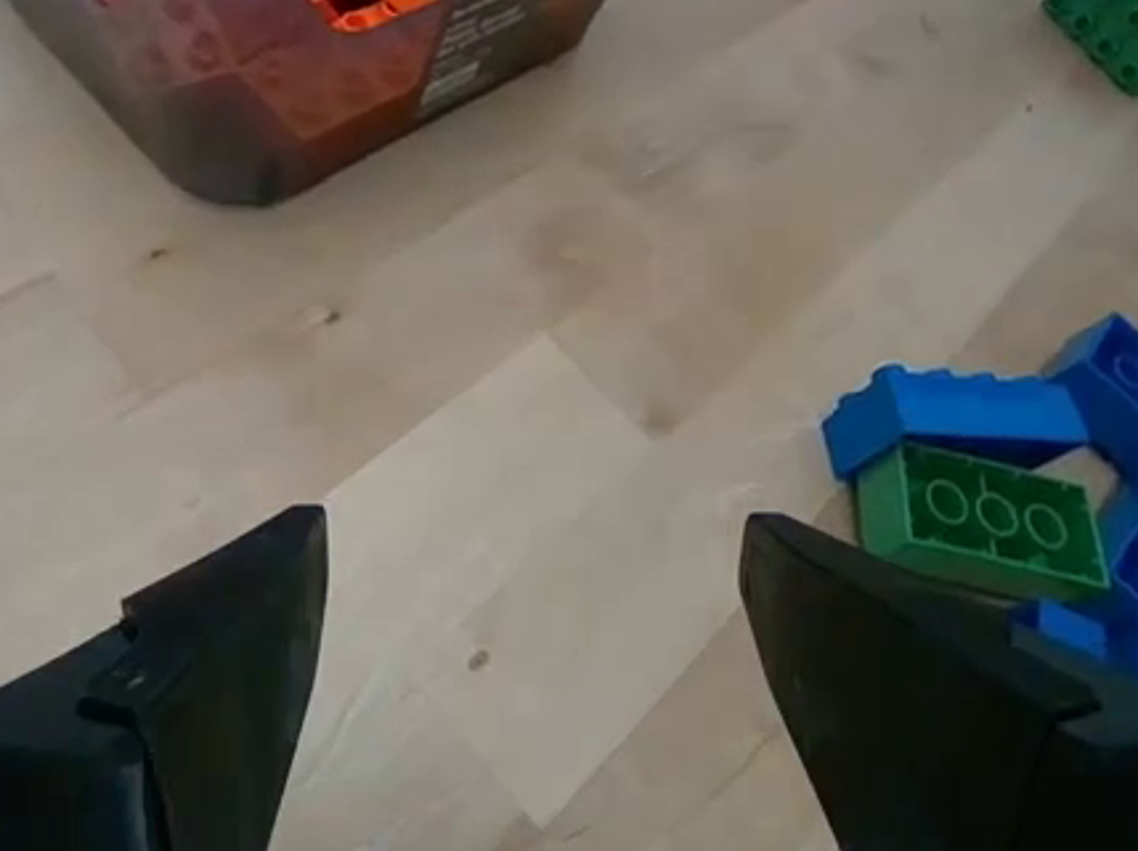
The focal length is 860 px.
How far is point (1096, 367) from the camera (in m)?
0.289
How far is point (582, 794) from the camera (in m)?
0.205
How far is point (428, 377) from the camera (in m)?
0.247
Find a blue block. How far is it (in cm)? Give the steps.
Location: (1009, 420)
Edges: (823, 424), (1074, 409)
Apparent size = sqrt((1074 - 823)^2 + (424 - 409)^2) = 251 px
Physical size: about 7.2 cm
Distance = focal length * physical size / apparent size = 860 * 7.2 / 251 = 24.7 cm
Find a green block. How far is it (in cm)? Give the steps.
Location: (985, 523)
Edges: (857, 493), (1101, 554)
Apparent size = sqrt((1101 - 857)^2 + (554 - 493)^2) = 252 px
Physical size: about 7.1 cm
Distance = focal length * physical size / apparent size = 860 * 7.1 / 252 = 24.2 cm
